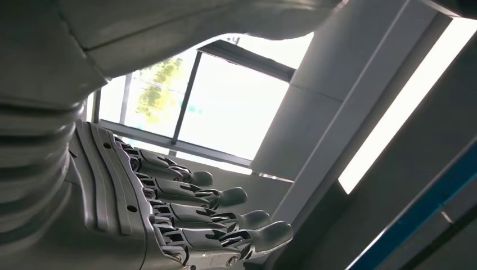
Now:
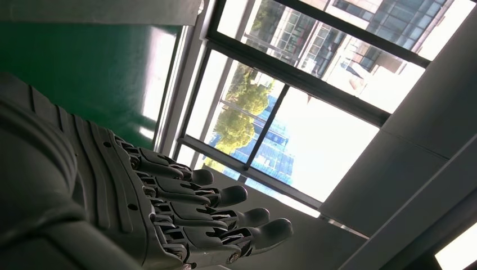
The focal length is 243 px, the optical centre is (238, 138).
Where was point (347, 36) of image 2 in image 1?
out of view
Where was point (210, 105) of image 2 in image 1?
[124, 85]
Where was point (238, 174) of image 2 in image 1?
[168, 150]
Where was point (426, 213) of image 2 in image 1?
[332, 149]
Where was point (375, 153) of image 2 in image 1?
[288, 107]
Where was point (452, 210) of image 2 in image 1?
[350, 143]
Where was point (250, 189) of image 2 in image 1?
[182, 162]
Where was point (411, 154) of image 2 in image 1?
[316, 102]
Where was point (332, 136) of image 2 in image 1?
[250, 97]
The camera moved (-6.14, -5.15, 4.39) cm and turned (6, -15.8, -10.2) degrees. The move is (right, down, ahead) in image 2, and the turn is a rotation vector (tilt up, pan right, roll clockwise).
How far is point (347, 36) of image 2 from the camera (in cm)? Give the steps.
In image 1: out of view, so can't triangulate
Depth ≈ 204.1 cm
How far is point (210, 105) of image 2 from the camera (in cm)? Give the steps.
In image 1: (124, 85)
Lens distortion: small
With the camera's turn undone = (124, 85) rotated by (-6, 15.8, 10.2) degrees = (207, 102)
Shift in x = 207 - 210 = -3 px, too small to triangulate
Depth ≈ 256.4 cm
